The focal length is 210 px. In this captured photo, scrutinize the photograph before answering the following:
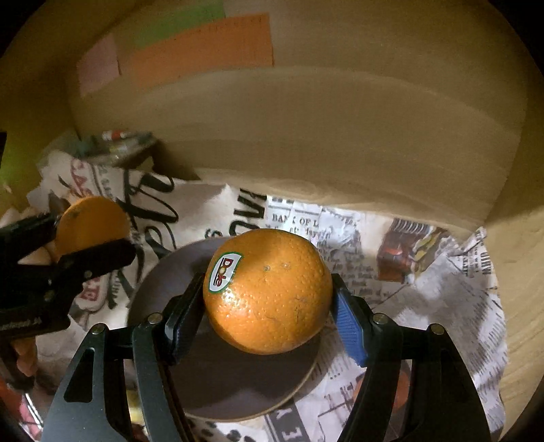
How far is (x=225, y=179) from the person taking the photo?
0.288 meters

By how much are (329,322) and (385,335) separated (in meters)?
0.138

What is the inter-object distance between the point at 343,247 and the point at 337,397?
182mm

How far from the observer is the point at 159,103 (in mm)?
227

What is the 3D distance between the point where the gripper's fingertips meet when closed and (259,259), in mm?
46

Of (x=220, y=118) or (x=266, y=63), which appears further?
(x=220, y=118)

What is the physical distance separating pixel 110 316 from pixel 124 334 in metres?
0.194

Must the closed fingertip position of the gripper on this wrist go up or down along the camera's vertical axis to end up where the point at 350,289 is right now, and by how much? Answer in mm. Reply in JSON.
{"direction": "down", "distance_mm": 37}

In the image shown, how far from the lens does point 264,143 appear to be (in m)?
0.234

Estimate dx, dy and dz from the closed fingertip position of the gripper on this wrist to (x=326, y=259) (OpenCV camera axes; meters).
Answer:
(0.074, 0.006, 0.120)

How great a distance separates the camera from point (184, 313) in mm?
77

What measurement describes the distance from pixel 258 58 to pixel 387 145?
0.162 metres

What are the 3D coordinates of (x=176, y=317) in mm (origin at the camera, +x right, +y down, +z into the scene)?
(-36, 37, 72)

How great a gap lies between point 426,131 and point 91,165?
0.381 meters

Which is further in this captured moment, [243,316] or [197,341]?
[197,341]

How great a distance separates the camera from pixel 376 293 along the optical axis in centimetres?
20.4

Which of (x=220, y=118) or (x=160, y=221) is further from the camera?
(x=160, y=221)

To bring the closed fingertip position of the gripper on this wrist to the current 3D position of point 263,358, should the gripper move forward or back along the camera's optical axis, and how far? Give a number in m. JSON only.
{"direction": "forward", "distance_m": 0.027}

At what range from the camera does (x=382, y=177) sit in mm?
212

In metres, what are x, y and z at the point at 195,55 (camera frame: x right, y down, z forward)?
(-0.080, -0.193, 0.171)

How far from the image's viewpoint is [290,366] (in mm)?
145

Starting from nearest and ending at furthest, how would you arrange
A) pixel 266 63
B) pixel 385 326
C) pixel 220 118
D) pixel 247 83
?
1. pixel 385 326
2. pixel 266 63
3. pixel 247 83
4. pixel 220 118

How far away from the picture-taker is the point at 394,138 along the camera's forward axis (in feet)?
0.580

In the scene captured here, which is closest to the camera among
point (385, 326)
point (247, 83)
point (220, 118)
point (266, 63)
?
point (385, 326)

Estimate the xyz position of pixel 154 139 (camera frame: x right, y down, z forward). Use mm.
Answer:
(-171, -131, 268)

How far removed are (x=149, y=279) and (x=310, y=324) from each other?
194 mm

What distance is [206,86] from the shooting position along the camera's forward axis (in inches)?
7.81
